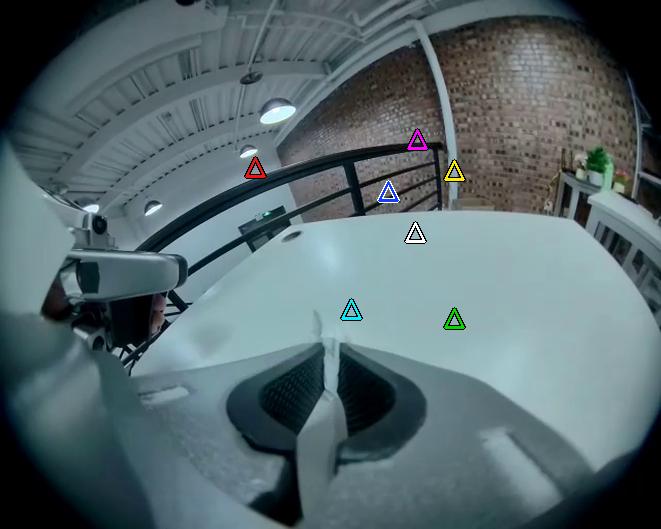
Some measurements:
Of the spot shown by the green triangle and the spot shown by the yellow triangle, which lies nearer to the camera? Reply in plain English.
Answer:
I'd say the spot shown by the green triangle.
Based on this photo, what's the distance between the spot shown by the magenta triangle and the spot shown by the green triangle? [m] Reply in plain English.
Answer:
That's roughly 2.37 m.
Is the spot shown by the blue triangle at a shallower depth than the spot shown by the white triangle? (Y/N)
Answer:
N
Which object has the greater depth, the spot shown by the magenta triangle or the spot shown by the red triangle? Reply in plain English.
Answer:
The spot shown by the red triangle is the farther one.
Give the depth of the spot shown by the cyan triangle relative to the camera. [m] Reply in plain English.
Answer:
Around 0.17 m.
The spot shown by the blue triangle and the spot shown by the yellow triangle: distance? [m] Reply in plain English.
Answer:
Estimated: 1.05 m.
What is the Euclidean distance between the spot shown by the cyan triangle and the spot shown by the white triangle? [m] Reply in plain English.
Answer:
Around 0.18 m.
